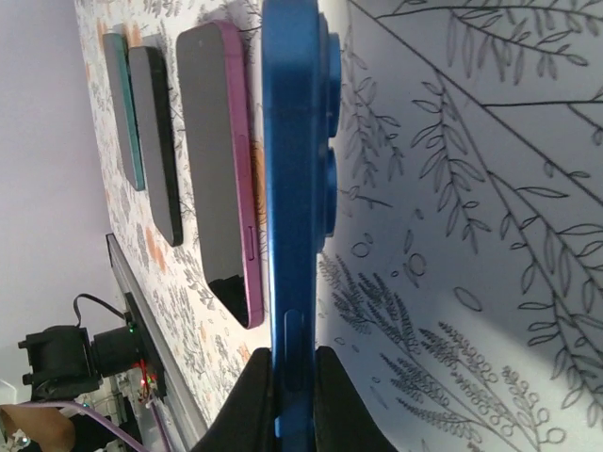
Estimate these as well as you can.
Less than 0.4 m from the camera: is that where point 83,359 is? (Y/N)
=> N
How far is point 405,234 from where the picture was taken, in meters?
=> 0.112
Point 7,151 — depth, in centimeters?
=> 66.7
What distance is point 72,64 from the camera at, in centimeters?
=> 67.1
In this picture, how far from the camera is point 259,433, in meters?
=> 0.062
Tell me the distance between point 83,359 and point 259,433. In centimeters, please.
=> 56.5
